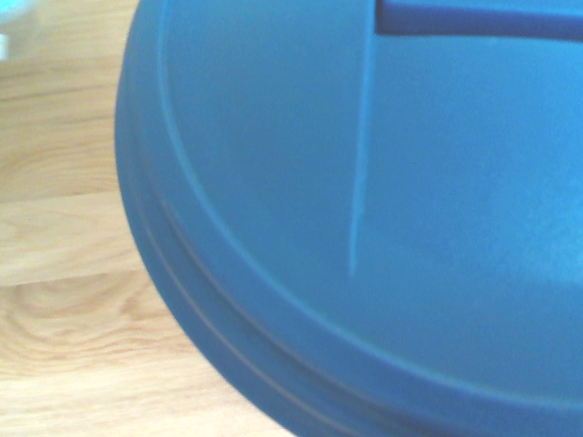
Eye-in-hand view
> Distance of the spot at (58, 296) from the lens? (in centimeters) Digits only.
32.7
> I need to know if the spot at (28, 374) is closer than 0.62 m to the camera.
yes
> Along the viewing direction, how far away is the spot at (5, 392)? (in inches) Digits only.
12.1
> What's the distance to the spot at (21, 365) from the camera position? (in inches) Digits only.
12.3
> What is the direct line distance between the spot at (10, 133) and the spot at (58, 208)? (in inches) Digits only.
2.4
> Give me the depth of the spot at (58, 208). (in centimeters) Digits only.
34.8
